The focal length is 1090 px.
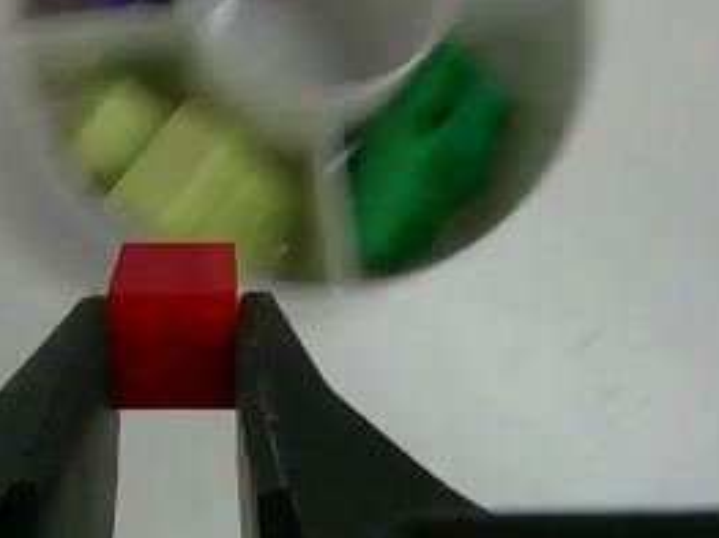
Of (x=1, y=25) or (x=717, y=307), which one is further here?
(x=717, y=307)

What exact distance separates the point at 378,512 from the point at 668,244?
0.309 meters

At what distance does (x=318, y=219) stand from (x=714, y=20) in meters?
0.192

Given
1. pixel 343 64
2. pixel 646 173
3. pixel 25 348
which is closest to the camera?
pixel 343 64

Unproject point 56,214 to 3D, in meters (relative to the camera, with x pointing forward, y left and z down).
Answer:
(0.340, 0.098, -0.018)

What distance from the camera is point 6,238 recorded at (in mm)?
337

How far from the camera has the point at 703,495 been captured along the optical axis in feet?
1.201

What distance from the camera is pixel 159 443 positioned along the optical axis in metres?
0.339

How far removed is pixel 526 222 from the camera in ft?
1.194

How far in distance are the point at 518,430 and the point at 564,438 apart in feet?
0.050

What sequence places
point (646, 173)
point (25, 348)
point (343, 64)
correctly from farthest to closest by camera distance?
point (646, 173) → point (25, 348) → point (343, 64)

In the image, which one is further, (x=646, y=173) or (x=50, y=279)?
(x=646, y=173)

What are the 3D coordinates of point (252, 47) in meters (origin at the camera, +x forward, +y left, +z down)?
(0.243, 0.024, -0.051)

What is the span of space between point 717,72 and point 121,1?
0.214 metres

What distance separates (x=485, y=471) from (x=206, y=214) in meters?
0.142

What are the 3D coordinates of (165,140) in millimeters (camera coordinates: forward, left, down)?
(266, 49, -32)

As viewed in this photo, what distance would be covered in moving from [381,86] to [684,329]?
0.176 meters

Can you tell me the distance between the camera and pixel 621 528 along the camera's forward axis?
36 millimetres

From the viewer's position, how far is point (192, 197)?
0.859 feet

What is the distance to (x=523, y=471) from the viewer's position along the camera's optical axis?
0.357 metres

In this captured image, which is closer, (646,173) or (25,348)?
(25,348)

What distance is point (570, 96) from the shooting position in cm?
27.3

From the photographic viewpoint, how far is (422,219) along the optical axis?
0.871 ft
